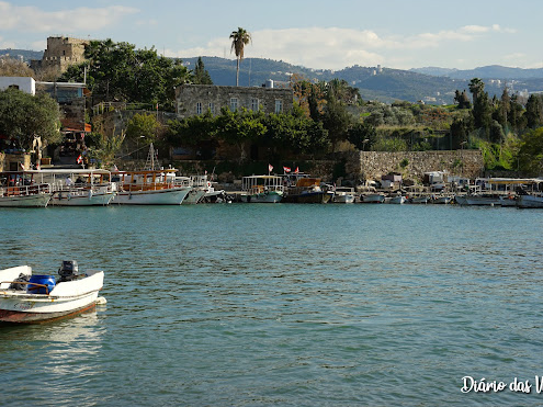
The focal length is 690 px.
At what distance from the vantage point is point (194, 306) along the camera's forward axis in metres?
15.5

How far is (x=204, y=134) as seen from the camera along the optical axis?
63.2 metres

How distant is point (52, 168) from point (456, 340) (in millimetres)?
52212

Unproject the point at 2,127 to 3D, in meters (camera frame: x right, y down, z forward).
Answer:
(-22.77, -6.41, 57.42)

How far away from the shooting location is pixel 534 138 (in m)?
62.9

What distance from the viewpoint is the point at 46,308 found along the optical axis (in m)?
13.2

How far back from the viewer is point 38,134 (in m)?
57.7

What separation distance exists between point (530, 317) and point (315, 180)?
47281 millimetres

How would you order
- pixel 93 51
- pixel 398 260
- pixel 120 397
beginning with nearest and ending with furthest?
pixel 120 397 < pixel 398 260 < pixel 93 51

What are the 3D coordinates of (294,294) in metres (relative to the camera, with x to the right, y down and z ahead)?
(0.57, 2.26, 17.15)

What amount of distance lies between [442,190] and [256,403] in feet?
191

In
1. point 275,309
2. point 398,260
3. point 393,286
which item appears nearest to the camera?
point 275,309

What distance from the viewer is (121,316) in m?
14.4

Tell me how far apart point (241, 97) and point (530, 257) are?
151 feet

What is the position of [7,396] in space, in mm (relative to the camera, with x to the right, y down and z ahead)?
(-3728, 2723, 9596)

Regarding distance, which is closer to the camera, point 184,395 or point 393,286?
point 184,395

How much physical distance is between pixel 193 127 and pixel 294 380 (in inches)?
2128

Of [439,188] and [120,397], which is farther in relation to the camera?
[439,188]

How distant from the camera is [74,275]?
1469cm

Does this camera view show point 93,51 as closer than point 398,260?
No

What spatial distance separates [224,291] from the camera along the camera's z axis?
1743cm

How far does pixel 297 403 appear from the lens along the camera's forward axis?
31.6ft

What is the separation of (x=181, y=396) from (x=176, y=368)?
1.30 metres
